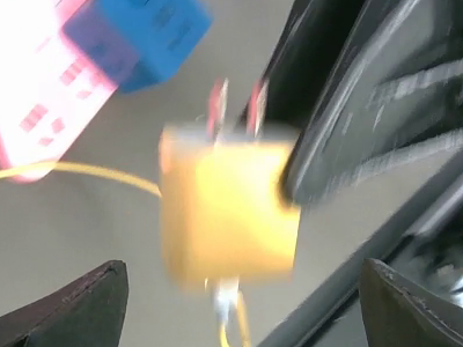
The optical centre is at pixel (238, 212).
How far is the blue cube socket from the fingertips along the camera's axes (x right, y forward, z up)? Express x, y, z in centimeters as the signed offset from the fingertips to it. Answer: (-5.6, 11.5, 13.1)
